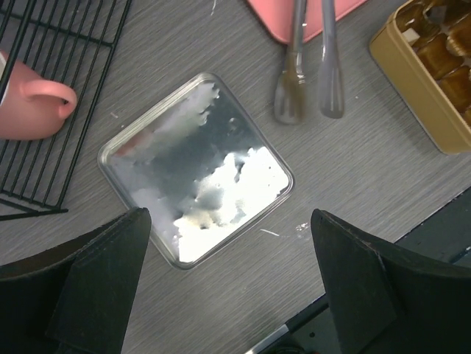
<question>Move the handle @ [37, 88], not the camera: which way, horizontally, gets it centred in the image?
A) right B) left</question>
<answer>A) right</answer>
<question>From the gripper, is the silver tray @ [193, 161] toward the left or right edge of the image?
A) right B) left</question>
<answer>B) left</answer>
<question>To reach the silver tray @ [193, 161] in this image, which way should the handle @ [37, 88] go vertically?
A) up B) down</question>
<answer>B) down</answer>
